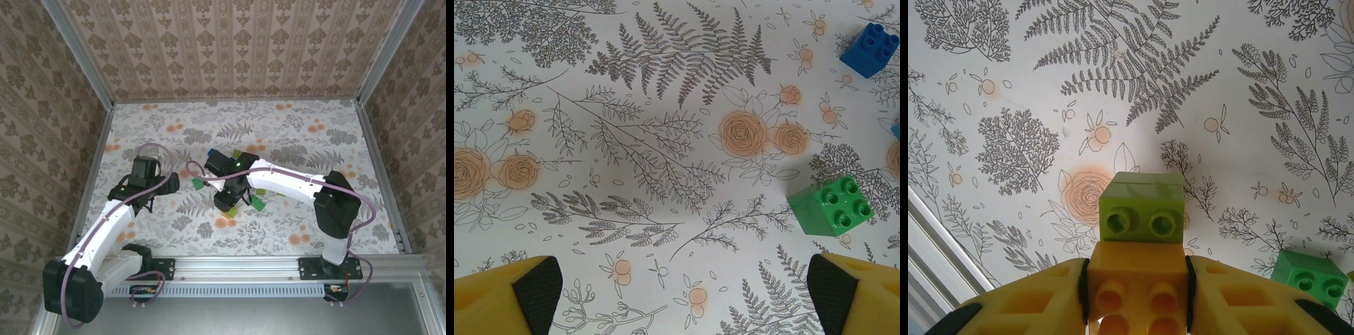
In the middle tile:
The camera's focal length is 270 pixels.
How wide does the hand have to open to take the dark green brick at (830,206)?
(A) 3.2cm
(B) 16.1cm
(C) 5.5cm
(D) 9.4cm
A
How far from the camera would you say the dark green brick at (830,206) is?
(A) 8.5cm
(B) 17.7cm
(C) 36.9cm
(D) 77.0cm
B
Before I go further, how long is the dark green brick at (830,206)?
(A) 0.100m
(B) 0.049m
B
